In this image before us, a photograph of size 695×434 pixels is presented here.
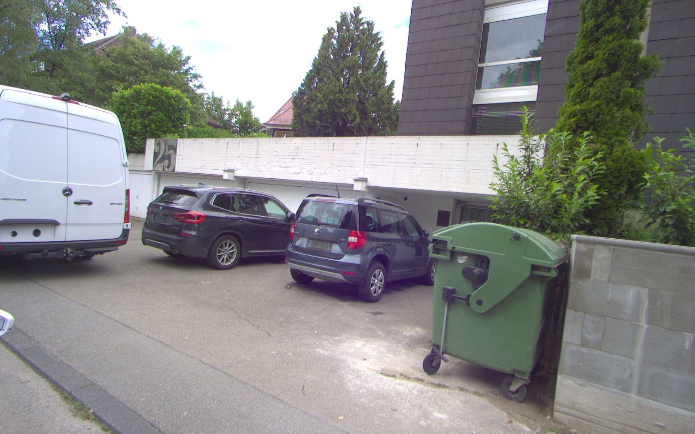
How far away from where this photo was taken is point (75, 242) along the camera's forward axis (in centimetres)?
543

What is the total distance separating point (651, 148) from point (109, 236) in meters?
7.51

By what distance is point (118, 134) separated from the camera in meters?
5.92

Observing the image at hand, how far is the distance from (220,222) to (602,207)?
6.22m

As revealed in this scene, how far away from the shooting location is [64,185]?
17.2 ft

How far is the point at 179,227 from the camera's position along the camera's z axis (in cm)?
669

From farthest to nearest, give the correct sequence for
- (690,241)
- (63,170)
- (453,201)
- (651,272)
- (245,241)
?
(453,201), (245,241), (63,170), (690,241), (651,272)

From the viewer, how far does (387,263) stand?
633cm

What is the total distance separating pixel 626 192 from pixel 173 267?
7.37 m

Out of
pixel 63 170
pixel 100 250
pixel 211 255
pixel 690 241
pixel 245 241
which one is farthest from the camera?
pixel 245 241

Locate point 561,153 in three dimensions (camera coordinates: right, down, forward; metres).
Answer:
(2.68, -0.89, 4.50)

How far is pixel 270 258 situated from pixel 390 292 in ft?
12.8

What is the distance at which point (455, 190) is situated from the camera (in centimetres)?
865

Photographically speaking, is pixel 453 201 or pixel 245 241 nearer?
pixel 245 241

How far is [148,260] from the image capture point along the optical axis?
7472 mm

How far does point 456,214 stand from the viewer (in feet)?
37.0

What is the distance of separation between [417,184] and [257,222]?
13.4 ft

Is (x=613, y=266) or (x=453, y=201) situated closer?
(x=613, y=266)

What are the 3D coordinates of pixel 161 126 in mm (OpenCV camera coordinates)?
(-8178, -4207, 15619)

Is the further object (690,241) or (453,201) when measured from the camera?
(453,201)

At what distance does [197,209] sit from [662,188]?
693 centimetres

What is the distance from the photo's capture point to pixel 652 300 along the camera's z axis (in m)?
2.54

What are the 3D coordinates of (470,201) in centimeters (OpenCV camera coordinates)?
(376, -75, 1110)
